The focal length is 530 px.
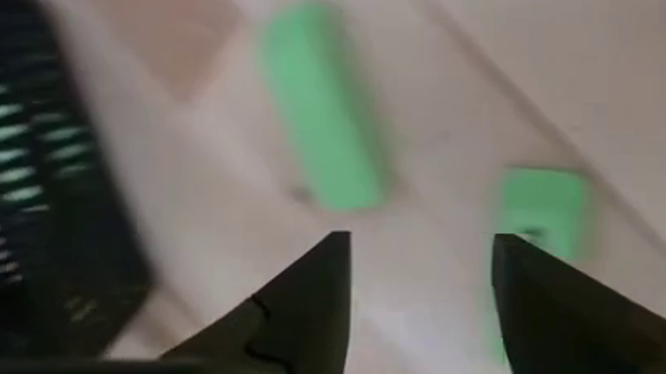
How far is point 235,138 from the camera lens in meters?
0.18

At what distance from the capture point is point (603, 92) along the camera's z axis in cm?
11.8

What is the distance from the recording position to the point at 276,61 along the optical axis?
0.494ft

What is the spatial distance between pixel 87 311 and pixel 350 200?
114 millimetres

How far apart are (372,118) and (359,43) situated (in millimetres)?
22

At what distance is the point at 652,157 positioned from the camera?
0.387 feet

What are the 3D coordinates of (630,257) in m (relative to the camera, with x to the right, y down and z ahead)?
(0.076, 0.018, 0.130)

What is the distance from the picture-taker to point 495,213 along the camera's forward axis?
144 mm

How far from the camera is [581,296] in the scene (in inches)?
2.87

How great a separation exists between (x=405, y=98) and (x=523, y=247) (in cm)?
6.2

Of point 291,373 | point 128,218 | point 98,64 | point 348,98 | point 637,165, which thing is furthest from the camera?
point 128,218

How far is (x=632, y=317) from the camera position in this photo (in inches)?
2.60

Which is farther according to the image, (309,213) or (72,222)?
(72,222)

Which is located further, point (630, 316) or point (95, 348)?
point (95, 348)

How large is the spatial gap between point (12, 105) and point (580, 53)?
0.18 metres

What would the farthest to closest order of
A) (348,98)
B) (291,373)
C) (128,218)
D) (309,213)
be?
(128,218) → (309,213) → (348,98) → (291,373)

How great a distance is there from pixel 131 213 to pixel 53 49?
0.07 meters

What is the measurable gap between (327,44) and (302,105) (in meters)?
0.02

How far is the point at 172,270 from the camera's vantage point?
229mm

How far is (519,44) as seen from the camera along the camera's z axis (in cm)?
12.3

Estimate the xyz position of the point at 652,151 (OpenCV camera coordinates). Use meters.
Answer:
(0.075, -0.008, 0.118)

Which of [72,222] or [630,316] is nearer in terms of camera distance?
[630,316]

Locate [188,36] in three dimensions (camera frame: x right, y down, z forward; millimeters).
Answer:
(-46, -49, 172)
